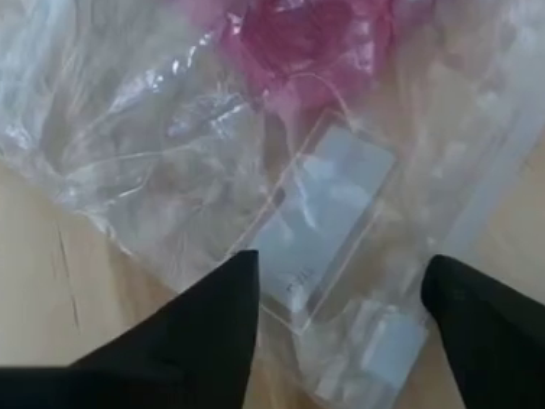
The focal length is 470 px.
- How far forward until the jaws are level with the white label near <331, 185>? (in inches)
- approx. 0.5 in
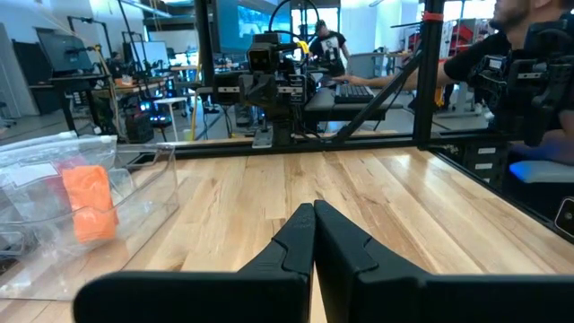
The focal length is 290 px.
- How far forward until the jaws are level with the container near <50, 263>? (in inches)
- approx. 8.6 in
